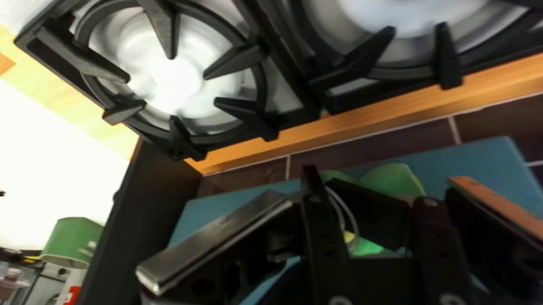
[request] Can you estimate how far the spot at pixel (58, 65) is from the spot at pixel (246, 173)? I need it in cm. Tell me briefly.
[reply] Roughly 16.6 cm in a straight line.
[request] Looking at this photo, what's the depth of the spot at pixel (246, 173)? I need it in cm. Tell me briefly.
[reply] The camera is 29.4 cm from the spot at pixel (246, 173).
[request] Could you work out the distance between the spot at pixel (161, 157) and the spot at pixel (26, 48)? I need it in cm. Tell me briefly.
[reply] About 13.0 cm, straight-line.
